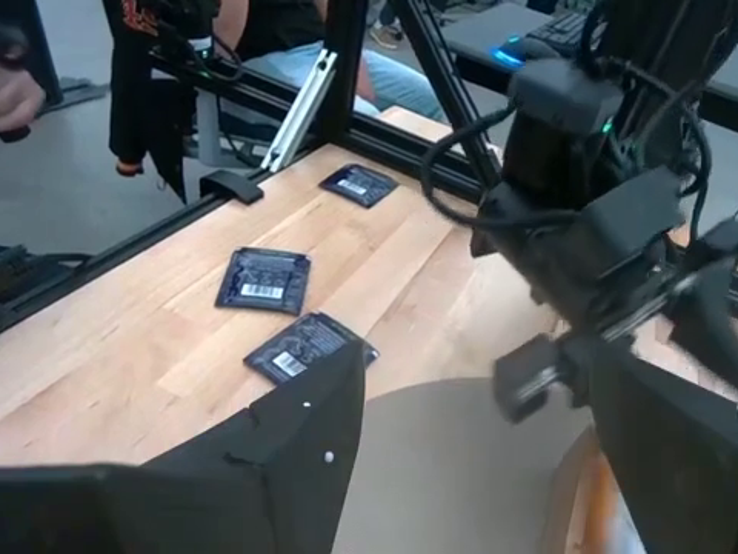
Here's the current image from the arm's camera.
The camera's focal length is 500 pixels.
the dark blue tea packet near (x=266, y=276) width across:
6.5 cm
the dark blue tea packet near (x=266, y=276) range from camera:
41.4 cm
